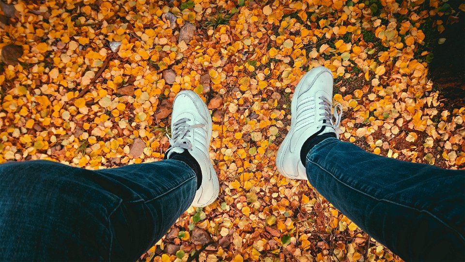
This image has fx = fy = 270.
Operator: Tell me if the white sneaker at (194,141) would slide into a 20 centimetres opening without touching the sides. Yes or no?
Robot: yes
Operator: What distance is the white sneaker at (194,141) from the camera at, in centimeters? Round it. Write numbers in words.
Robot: sixty-six centimetres
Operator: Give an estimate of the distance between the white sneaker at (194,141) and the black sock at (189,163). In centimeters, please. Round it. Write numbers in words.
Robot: seven centimetres
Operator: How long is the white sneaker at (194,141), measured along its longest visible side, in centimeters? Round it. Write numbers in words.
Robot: twenty-nine centimetres
